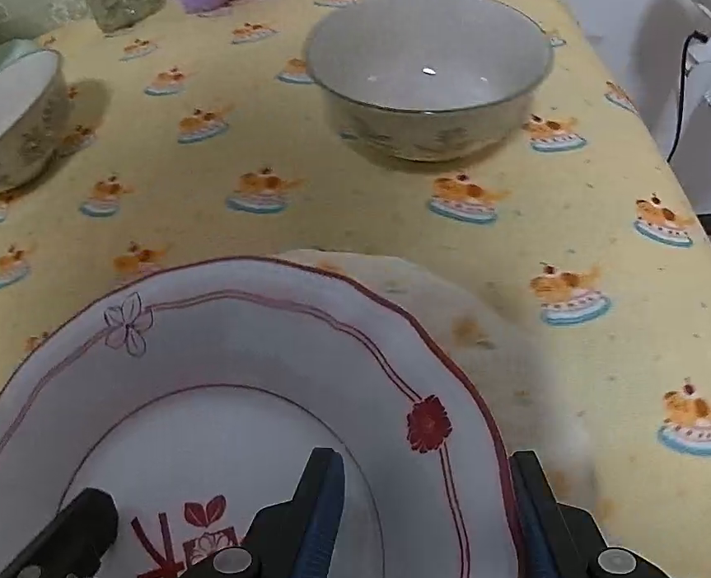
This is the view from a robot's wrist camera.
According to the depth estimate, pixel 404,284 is 7.8 inches from the camera.
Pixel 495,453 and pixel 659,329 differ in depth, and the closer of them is pixel 495,453.
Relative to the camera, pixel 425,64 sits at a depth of 11.2 inches.
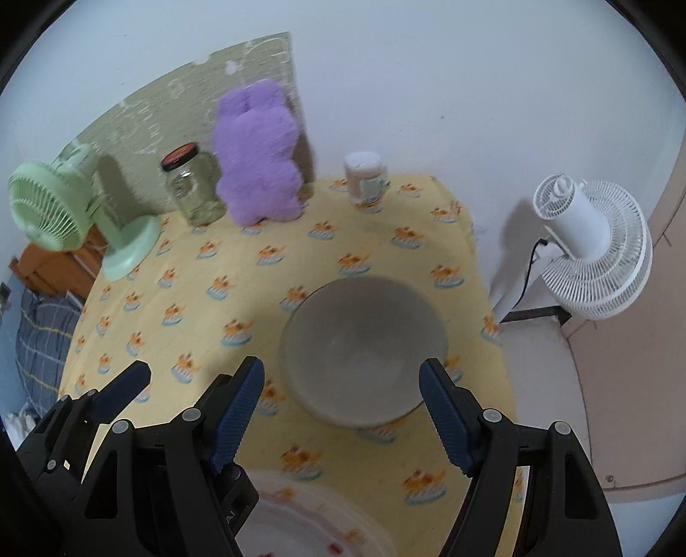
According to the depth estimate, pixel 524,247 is 23.2 inches from the camera.
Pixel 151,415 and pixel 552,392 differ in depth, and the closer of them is pixel 151,415.
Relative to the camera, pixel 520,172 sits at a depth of 16.2 inches.
